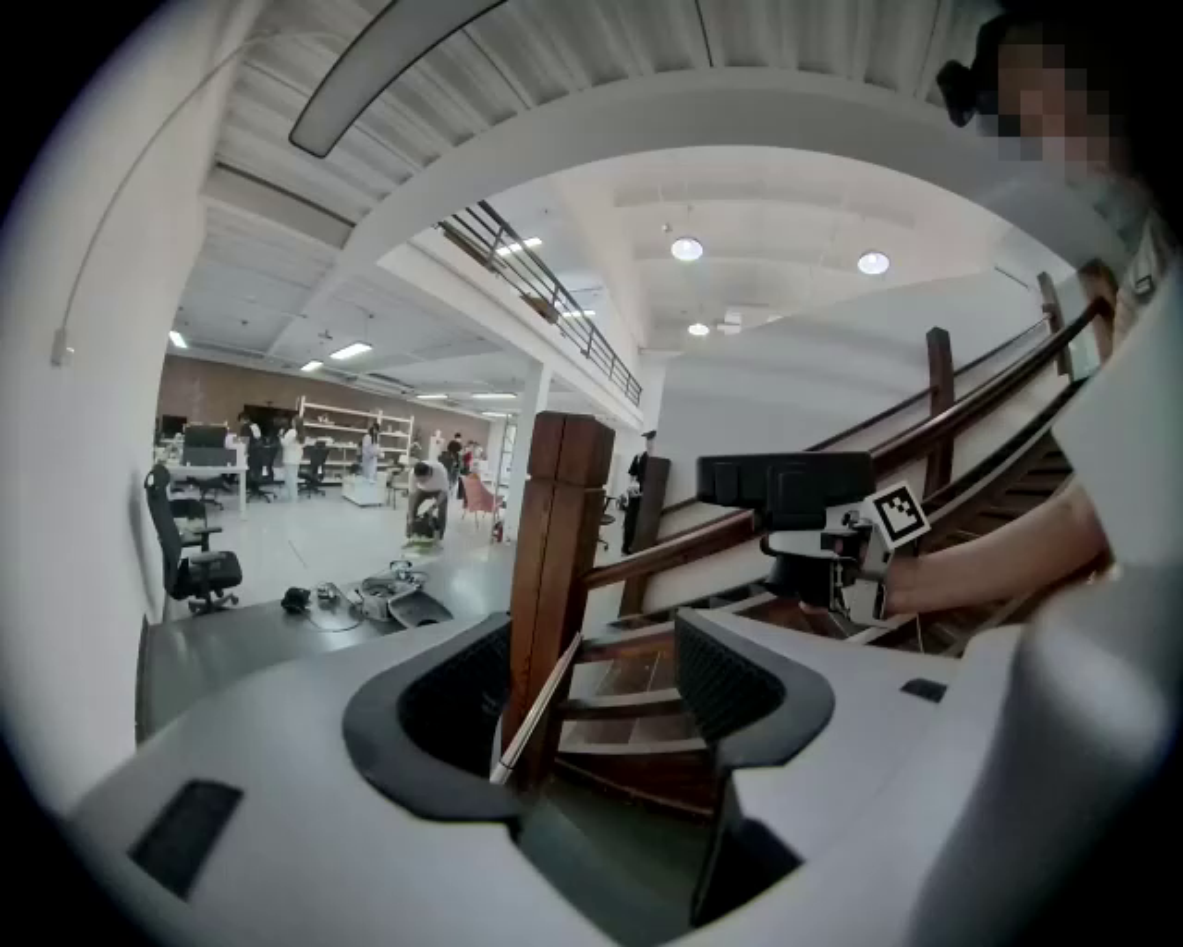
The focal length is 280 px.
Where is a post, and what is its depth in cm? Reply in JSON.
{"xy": [559, 539], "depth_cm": 61.4}
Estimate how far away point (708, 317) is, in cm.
538.2
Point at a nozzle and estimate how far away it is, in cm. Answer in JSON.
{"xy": [786, 487], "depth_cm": 31.6}
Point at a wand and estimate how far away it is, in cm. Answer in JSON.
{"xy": [540, 705], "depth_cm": 50.7}
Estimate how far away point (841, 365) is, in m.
1.463
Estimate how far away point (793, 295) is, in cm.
408.1
